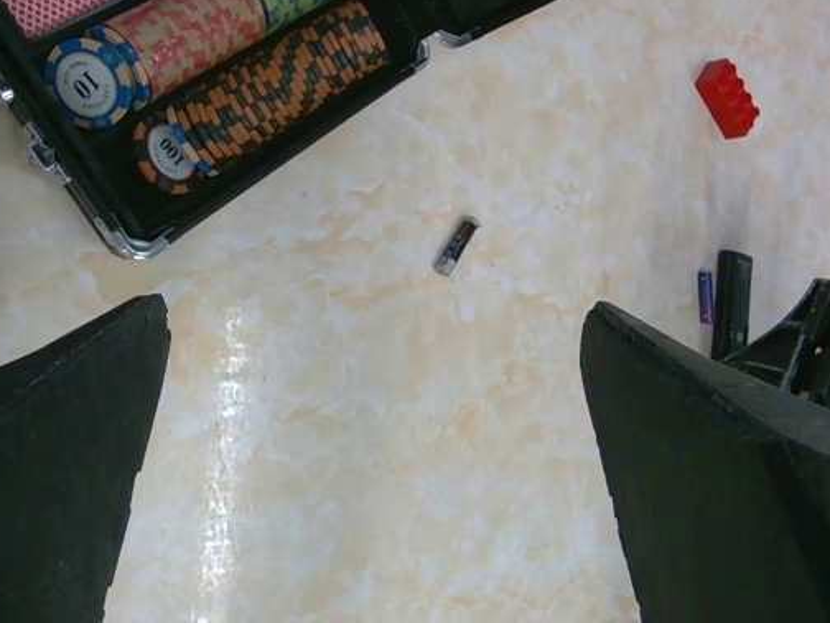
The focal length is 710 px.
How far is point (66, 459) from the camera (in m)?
0.102
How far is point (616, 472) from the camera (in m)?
0.125
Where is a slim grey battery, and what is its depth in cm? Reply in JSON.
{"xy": [445, 264], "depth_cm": 44.1}
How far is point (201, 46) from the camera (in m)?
0.323
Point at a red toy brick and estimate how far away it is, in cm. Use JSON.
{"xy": [722, 88], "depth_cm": 60.5}
